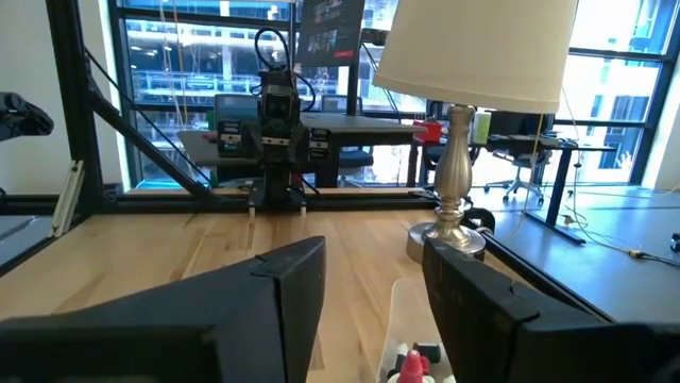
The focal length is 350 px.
(1) Quick one: depth of pixel (x=434, y=17)? Roughly is fine.
Solution: It's 424 mm away.
(2) Less than 7700 mm from the camera: is that where pixel (x=194, y=50) is? (yes/no)
Solution: Yes.
(3) hey which is further back, pixel (x=180, y=32) or pixel (x=396, y=348)
Solution: It would be pixel (x=180, y=32).
(4) In this picture, how far from the camera is pixel (x=466, y=139)? Roughly is fine.
Solution: About 520 mm from the camera.
(5) Which one is deeper in the image, pixel (x=48, y=175) or pixel (x=82, y=201)?
Solution: Pixel (x=48, y=175) is further.
